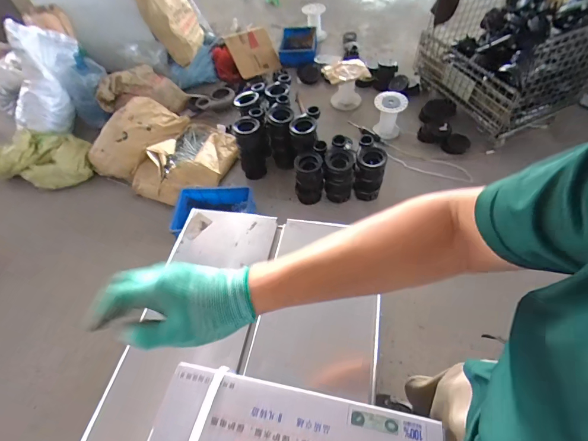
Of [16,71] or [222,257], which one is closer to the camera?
[222,257]

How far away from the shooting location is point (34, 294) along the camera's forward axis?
4.997ft

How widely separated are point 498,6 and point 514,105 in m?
0.970

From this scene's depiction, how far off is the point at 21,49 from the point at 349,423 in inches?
97.82

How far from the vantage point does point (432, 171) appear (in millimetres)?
1909

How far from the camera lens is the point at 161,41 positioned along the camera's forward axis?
2246 mm

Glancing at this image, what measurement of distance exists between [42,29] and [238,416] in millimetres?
2457

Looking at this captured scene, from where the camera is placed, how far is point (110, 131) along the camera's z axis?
187.4cm

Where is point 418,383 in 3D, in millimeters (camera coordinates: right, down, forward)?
(305, 397, 807)

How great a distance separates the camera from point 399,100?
6.365 feet

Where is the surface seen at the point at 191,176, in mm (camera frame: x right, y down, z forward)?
(-560, -241, 1827)

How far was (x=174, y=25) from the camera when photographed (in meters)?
2.127

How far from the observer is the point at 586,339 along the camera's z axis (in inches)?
9.12

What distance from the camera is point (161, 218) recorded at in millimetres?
1995

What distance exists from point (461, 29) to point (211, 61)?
1667mm

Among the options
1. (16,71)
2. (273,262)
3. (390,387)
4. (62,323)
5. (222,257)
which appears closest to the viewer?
(273,262)

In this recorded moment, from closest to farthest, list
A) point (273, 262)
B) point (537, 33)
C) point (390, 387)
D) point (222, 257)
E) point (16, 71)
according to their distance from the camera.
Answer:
point (273, 262) → point (222, 257) → point (390, 387) → point (537, 33) → point (16, 71)

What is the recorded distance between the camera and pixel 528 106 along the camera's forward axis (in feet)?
5.589

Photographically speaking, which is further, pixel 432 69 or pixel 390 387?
pixel 432 69

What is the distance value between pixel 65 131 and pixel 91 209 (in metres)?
0.570

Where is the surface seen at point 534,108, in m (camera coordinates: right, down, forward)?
(1.254, -0.581, 1.729)

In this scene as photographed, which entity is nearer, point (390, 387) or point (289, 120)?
point (390, 387)

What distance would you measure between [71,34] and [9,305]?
5.340ft
